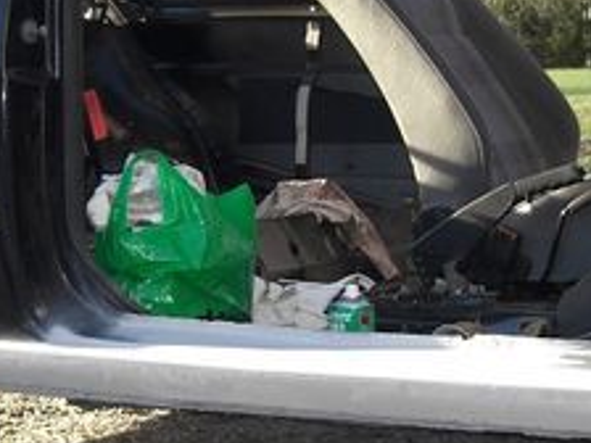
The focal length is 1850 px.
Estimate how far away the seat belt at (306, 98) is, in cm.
397.9
